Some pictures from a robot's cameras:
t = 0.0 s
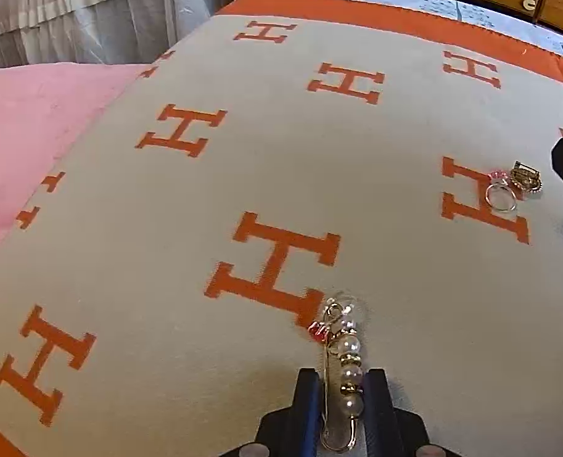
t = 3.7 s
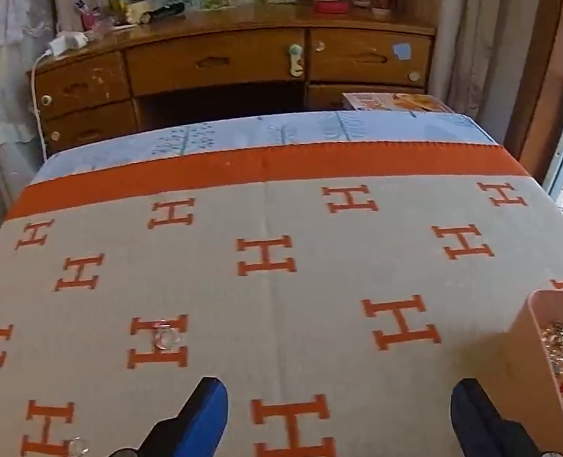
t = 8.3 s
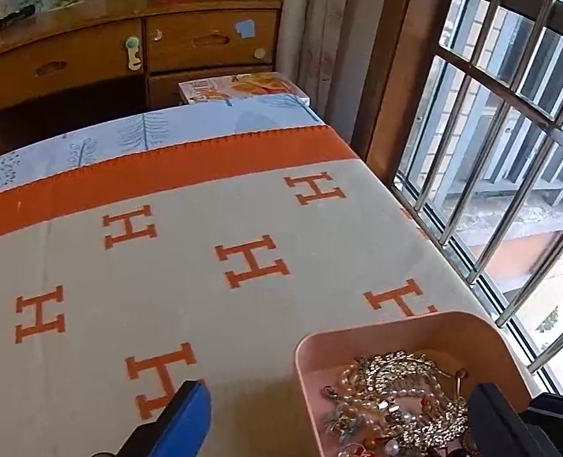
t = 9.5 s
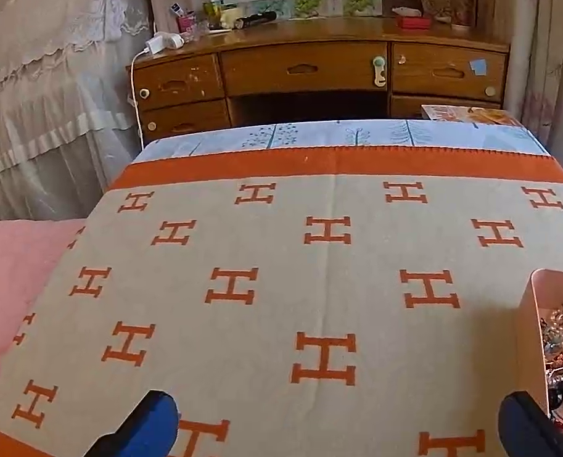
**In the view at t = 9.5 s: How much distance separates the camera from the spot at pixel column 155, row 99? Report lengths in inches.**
46.4

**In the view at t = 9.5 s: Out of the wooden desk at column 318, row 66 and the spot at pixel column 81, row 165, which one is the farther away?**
spot at pixel column 81, row 165

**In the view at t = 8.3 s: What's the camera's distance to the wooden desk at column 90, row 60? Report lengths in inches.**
31.4

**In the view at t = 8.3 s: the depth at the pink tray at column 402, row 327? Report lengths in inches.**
8.1

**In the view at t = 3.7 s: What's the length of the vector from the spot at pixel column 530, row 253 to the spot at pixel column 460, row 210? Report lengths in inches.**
3.2

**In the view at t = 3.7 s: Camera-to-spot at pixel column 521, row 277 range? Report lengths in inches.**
10.7

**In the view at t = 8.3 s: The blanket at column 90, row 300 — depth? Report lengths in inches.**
9.9

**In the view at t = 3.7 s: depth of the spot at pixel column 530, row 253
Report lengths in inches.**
11.6

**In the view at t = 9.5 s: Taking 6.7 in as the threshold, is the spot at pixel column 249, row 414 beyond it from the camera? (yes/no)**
Yes

